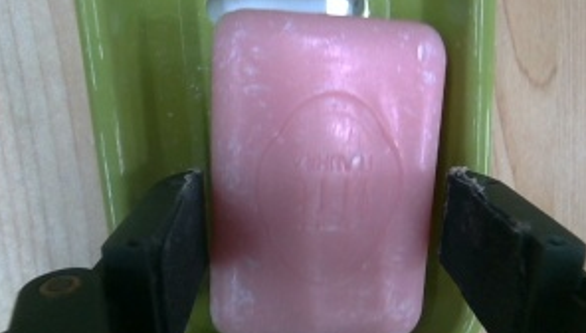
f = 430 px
is the surface at 460,127 more distant from the lens than the surface at 507,193
[A] Yes
[B] No
[A]
What's the z-distance of the surface at 4,181 from the camera?
[A] 0.128 m
[B] 0.090 m
[A]
Which would the camera see as farther away: the surface at 396,328 or the surface at 573,38?
[A] the surface at 573,38
[B] the surface at 396,328
[A]
The surface at 404,78 — depth?
[A] 0.077 m
[B] 0.038 m
[A]
